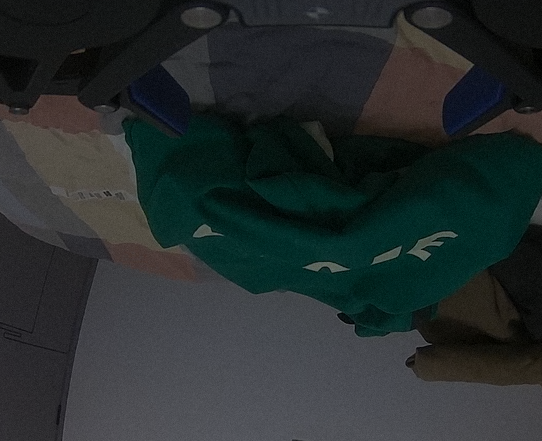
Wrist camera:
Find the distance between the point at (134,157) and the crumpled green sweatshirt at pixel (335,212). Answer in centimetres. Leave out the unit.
27.6
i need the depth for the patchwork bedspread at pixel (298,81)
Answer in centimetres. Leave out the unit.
38.3
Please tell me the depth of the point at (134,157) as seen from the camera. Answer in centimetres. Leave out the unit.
48.9
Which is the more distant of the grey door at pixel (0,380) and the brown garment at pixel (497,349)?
grey door
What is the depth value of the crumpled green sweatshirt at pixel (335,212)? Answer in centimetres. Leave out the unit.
38.1
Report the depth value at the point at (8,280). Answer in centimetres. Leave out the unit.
145.8
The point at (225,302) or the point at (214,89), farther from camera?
point at (225,302)
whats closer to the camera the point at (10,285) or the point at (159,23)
point at (159,23)
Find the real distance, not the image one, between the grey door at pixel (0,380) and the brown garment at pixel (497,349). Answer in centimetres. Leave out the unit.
188.5
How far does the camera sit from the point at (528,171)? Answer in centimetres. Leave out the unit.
36.2
